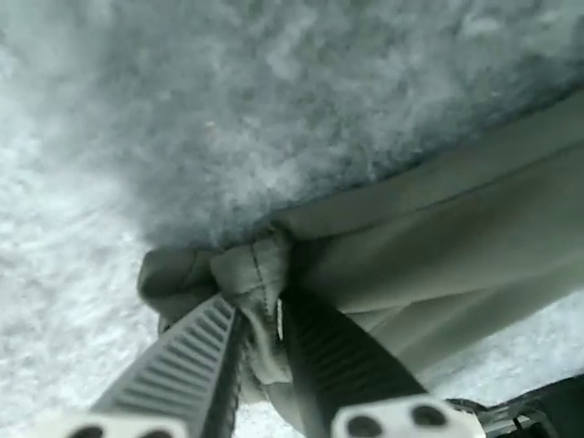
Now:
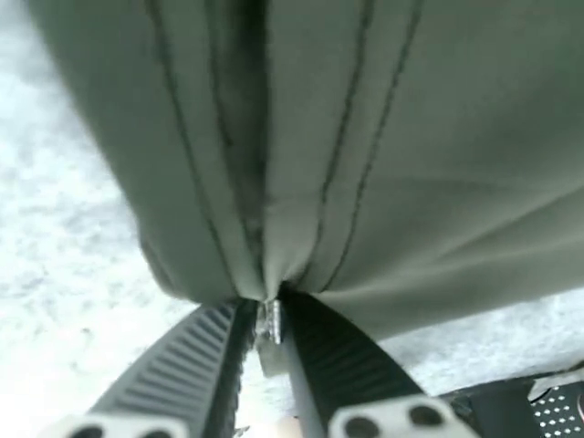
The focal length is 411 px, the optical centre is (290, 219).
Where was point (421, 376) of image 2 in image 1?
[485, 378]
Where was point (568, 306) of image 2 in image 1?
out of view
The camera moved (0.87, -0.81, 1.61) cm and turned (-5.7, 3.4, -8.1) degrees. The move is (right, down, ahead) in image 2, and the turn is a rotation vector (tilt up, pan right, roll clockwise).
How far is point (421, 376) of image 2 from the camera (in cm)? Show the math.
Match in image 1: (485, 378)
Lens distortion: small
With the camera's turn undone = (485, 378) rotated by (5.7, -3.4, 8.1) degrees = (430, 352)
Shift in y = 352 − 376 = -24 px
Pixels from centre = 352 − 219 = 133 px
Depth = (focal length × move down − pixels from centre × move ahead) / shift = (411 × (-0.81) − 133 × 1.61) / (-24) = (-332.91 − 214.13) / (-24) = -547.04 / (-24) = 22.8 cm
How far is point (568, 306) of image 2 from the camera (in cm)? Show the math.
Match in image 1: out of view, so can't triangulate
Depth by eye ≈ 16.4 cm
